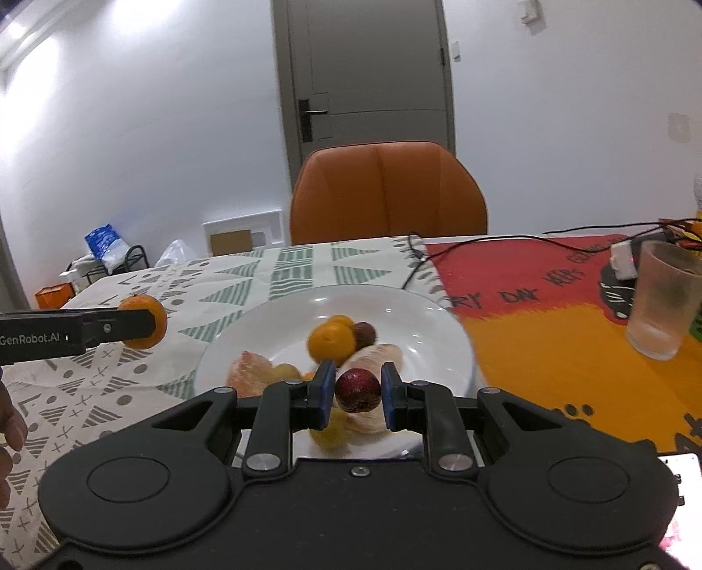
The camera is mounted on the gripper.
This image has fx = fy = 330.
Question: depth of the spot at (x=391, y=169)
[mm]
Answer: 774

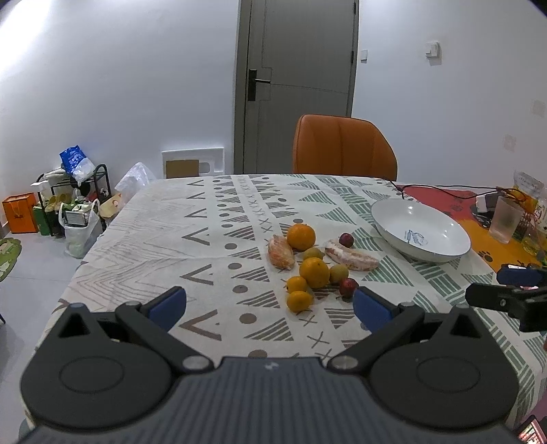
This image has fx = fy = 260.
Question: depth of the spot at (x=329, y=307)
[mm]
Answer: 277

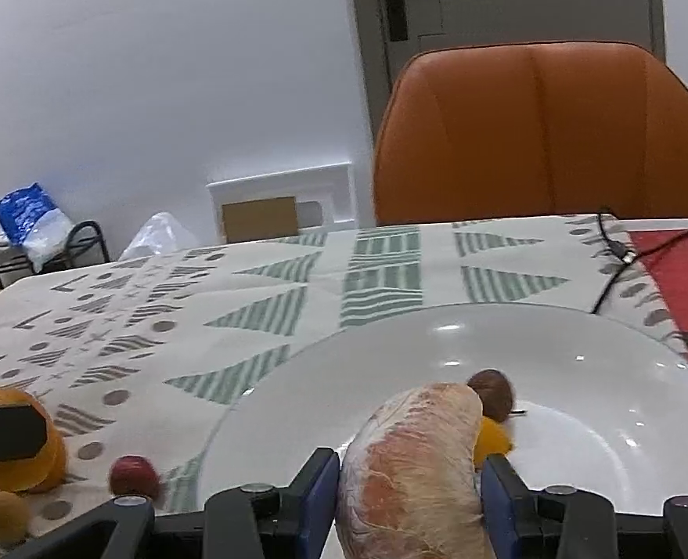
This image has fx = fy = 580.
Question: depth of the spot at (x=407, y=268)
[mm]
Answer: 431

